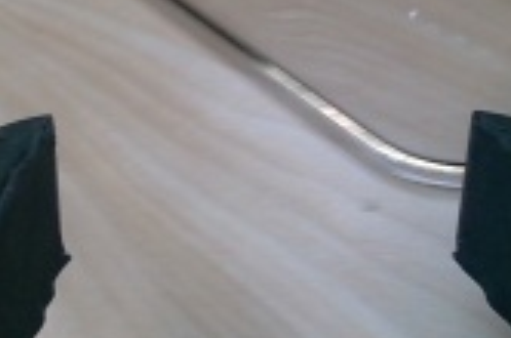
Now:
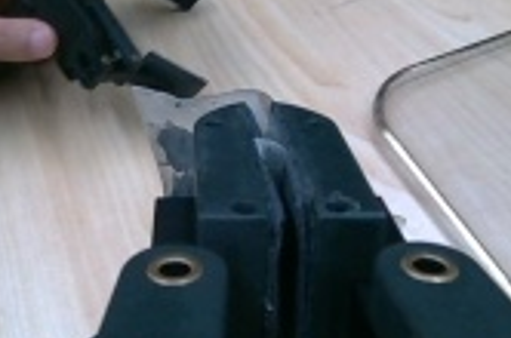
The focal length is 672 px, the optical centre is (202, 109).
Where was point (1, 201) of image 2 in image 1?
out of view
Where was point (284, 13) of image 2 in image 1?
out of view
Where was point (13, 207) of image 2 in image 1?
out of view
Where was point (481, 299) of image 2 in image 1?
on the gripper
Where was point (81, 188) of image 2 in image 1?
out of view
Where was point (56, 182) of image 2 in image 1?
out of view
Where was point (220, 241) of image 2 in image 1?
on the gripper
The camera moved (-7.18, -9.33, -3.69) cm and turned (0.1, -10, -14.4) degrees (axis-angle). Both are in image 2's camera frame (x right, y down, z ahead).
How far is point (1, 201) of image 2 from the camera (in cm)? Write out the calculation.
Match in image 1: out of view, so can't triangulate
Depth ≈ 35.5 cm
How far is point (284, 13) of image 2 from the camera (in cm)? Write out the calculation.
Match in image 1: out of view, so can't triangulate
Depth ≈ 43.9 cm
